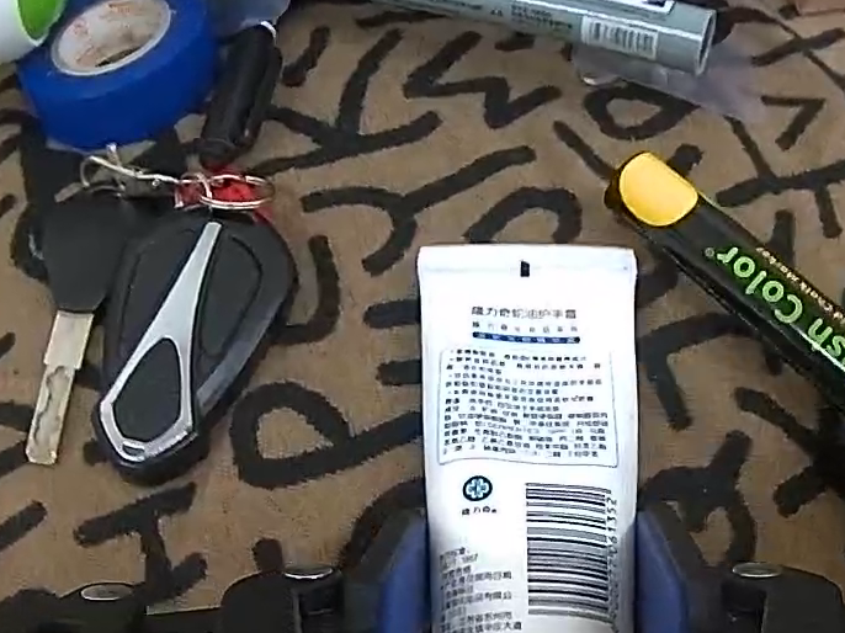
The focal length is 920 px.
**Question:** How far from the camera would you say the white tube located at (526, 330) is?
**Answer:** About 16.2 cm

**Question:** width of the barcode located at (567, 520)?
**Answer:** About 1.4 cm

**Question:** Whats the length of the barcode located at (567, 520)
**Answer:** About 2.1 cm

